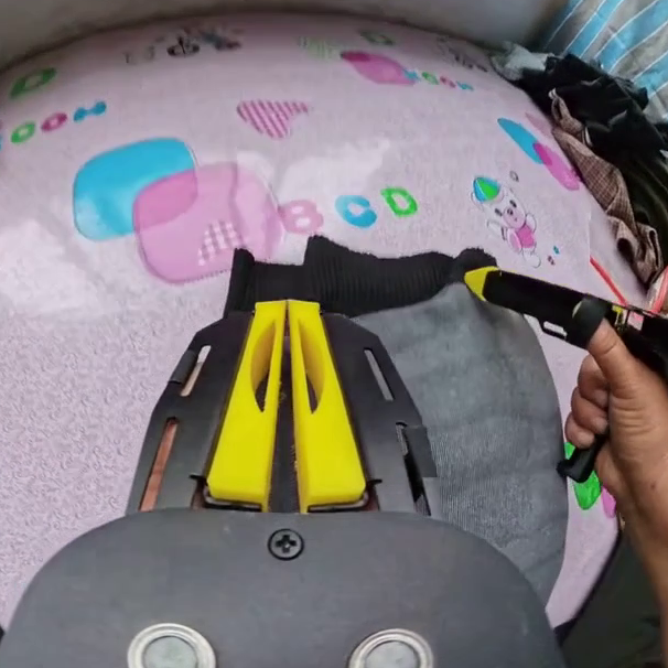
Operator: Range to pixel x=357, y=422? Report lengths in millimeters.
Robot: 80 millimeters
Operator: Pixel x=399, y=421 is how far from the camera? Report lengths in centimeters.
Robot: 8.2 centimeters
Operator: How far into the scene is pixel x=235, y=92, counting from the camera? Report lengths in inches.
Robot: 12.0 inches
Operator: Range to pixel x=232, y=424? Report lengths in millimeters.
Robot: 74 millimeters
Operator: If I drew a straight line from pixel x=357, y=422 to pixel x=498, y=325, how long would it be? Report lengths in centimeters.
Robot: 20.3 centimeters
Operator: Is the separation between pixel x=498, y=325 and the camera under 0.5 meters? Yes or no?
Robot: yes
